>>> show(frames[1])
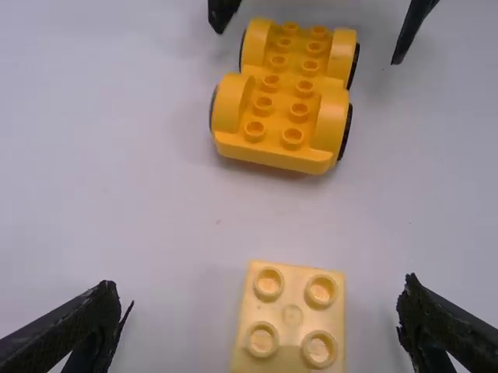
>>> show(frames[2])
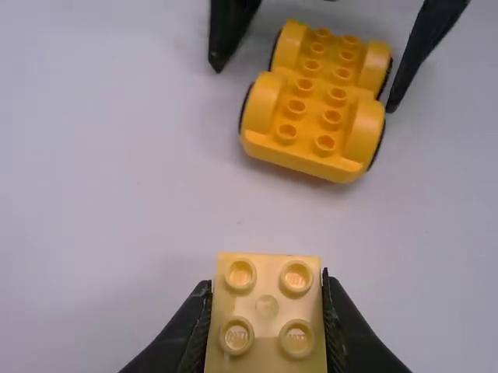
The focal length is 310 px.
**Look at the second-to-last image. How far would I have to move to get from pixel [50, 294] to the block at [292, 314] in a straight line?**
The vector from pixel [50, 294] to the block at [292, 314] has a length of 9.2 centimetres.

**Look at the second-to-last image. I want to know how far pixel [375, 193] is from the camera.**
Pixel [375, 193] is at a depth of 13.8 centimetres.

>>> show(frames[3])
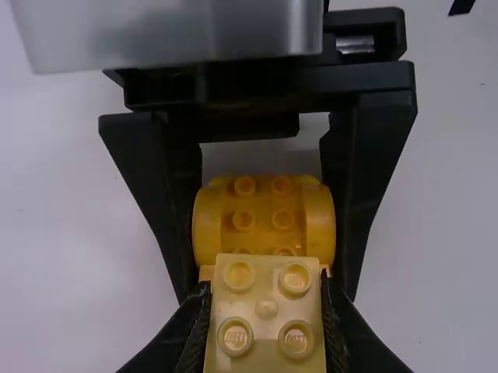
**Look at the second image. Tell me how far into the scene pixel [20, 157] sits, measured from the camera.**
Pixel [20, 157] has a depth from the camera of 13.5 centimetres.

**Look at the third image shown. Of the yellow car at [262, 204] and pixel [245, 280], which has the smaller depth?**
Of the yellow car at [262, 204] and pixel [245, 280], nearest the camera position is pixel [245, 280].

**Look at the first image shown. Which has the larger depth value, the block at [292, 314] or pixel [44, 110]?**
Between pixel [44, 110] and the block at [292, 314], the one that lies farther from the camera is pixel [44, 110].

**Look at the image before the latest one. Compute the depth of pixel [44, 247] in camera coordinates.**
The camera sees pixel [44, 247] at a depth of 11.4 centimetres.

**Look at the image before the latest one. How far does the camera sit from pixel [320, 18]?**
The z-distance from the camera to pixel [320, 18] is 22.2 centimetres.

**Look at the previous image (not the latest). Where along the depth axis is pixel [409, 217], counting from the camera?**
By my estimate, pixel [409, 217] is 13.6 centimetres from the camera.

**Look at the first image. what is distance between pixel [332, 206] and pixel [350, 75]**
Between pixel [332, 206] and pixel [350, 75], the distance is 6.9 centimetres.

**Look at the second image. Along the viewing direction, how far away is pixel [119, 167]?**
Measured from the camera, pixel [119, 167] is 13.7 centimetres away.

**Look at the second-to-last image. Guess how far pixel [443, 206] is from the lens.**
Pixel [443, 206] sits 14.1 centimetres from the camera.

